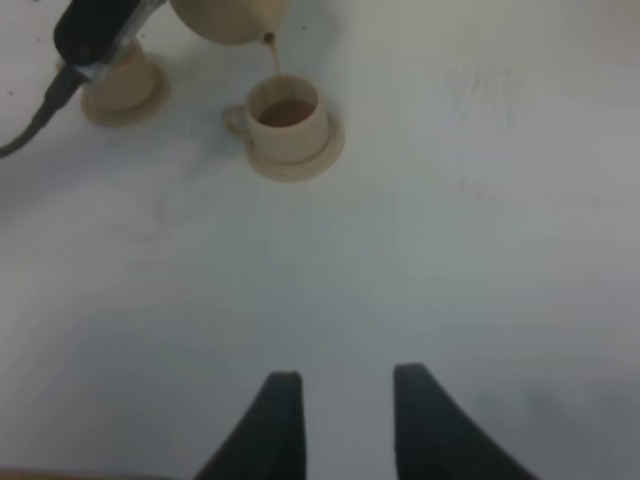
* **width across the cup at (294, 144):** 0.054 meters.
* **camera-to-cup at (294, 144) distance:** 0.366 meters.
